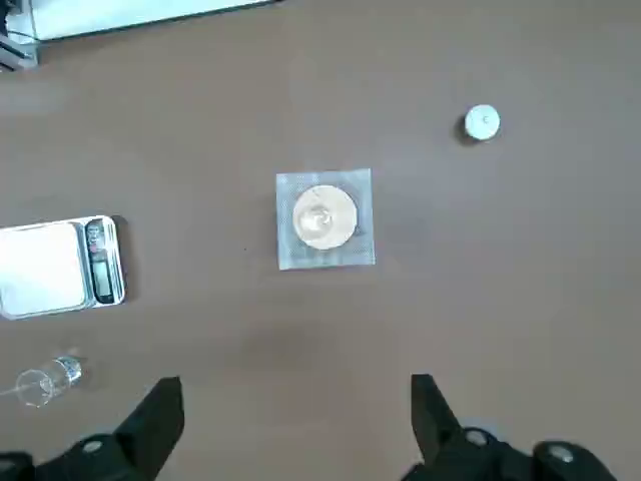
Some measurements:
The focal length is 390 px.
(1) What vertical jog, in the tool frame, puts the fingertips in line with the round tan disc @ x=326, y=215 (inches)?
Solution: It's 1.9 inches up.
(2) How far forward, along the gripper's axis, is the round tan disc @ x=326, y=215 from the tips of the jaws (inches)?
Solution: 14.0 inches from the fingertips.
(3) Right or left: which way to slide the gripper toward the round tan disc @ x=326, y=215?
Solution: The round tan disc @ x=326, y=215? right.
